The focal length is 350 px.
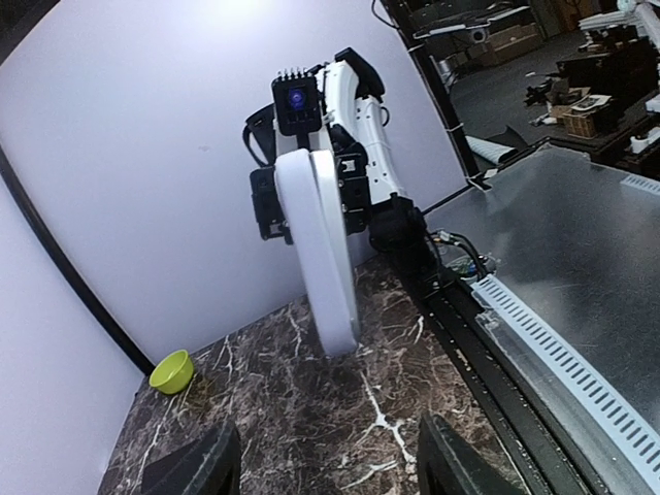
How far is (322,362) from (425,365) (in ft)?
0.595

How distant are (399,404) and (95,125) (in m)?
0.832

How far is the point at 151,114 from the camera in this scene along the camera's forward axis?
68.5 centimetres

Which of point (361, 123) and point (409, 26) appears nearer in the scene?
point (361, 123)

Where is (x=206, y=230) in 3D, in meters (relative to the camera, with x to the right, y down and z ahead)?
(-0.267, -0.042, 0.794)

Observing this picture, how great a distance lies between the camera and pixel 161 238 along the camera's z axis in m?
0.791

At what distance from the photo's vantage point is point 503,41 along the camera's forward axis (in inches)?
196.13

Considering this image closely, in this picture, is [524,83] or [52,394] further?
[524,83]

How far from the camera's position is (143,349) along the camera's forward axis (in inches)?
35.52

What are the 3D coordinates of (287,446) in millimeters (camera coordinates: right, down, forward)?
(-47, 269, 430)

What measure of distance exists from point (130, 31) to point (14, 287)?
63.4 centimetres

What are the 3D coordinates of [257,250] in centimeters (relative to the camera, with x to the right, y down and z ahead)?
(-15.1, 0.4, 82.4)

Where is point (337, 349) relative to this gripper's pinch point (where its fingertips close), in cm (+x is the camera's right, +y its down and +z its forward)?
(0.3, -2.1, 2.2)

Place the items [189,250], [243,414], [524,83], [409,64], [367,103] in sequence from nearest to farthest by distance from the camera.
1. [243,414]
2. [367,103]
3. [409,64]
4. [189,250]
5. [524,83]

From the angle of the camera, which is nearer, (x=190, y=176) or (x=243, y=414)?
(x=243, y=414)

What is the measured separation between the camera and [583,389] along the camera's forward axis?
10.82 inches

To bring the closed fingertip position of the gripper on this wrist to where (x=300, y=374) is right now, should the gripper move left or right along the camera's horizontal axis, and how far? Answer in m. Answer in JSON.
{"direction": "left", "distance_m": 0.037}

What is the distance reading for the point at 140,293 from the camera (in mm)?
837

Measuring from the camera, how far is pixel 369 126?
56.6cm

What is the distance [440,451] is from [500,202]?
2.330 feet

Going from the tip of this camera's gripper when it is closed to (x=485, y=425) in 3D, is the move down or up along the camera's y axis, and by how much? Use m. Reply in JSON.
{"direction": "down", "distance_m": 0.133}

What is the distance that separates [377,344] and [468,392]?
180mm

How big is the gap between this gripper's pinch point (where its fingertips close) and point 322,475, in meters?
0.345

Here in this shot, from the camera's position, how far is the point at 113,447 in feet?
2.082

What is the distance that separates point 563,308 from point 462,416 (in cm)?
18.9

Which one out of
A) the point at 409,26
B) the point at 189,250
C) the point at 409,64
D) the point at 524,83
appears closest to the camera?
the point at 409,26

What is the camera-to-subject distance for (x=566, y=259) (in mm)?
437
